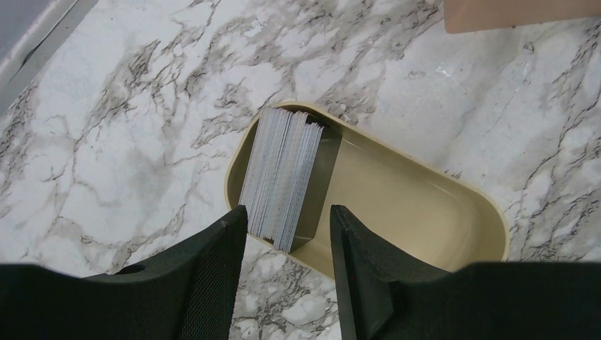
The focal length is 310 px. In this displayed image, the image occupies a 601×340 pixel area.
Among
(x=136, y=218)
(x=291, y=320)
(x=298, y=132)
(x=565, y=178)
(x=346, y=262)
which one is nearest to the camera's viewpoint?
(x=346, y=262)

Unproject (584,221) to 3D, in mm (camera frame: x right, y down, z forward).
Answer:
(202, 34, 219)

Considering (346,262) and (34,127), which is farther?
(34,127)

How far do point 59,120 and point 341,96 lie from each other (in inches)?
10.75

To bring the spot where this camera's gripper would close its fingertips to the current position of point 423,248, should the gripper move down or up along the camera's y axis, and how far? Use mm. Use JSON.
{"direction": "down", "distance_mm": 39}

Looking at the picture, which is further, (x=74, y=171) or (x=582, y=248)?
(x=74, y=171)

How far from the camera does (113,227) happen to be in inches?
11.49

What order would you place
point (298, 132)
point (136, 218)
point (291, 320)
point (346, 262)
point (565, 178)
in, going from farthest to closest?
point (136, 218)
point (291, 320)
point (565, 178)
point (298, 132)
point (346, 262)

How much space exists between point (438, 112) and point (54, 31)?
1.180 feet

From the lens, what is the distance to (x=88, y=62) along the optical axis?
287 mm

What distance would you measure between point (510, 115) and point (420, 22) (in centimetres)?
9.6

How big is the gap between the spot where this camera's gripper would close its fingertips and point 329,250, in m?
0.108

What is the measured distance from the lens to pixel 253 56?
0.257 metres

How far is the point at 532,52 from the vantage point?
21.9 centimetres

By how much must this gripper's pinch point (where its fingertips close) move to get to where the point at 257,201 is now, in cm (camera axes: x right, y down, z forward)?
(-2.3, -0.1, 5.2)

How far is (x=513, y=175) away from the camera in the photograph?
0.741ft

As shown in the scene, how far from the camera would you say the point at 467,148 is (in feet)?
0.757

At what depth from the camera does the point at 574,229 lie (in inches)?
8.68

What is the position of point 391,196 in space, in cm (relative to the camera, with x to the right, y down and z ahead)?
(6.8, 1.7, 23.8)

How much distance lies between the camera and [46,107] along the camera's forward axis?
0.299 m

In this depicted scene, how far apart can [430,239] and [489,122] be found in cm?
9.8

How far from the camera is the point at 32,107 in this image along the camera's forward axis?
0.302m

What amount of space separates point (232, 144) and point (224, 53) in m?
0.078

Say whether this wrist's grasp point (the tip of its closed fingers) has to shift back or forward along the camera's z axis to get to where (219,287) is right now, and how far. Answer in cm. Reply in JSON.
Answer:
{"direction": "back", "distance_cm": 5.5}

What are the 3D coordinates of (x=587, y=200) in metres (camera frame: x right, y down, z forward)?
(0.204, 0.019, 0.218)

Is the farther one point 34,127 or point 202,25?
point 34,127

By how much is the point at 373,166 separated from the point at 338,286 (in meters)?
0.137
